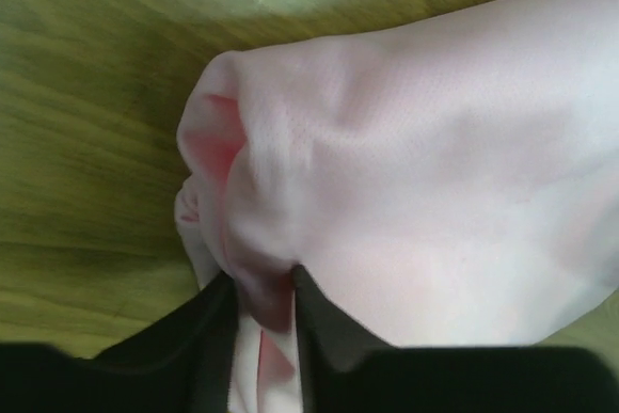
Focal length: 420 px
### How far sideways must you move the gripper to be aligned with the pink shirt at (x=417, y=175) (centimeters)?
Right by 4.4 centimeters.

